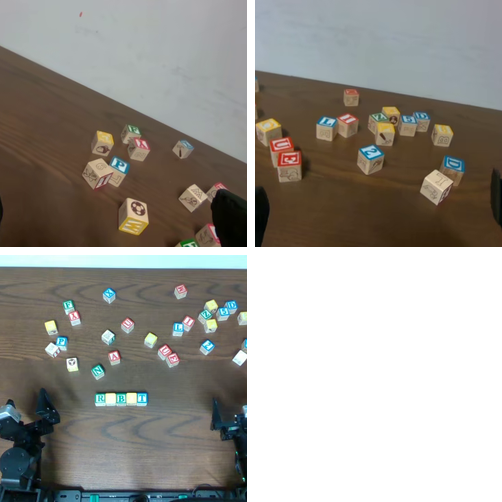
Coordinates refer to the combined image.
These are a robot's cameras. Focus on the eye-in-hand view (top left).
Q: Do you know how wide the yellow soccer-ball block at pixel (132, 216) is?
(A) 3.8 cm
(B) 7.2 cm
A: (A) 3.8 cm
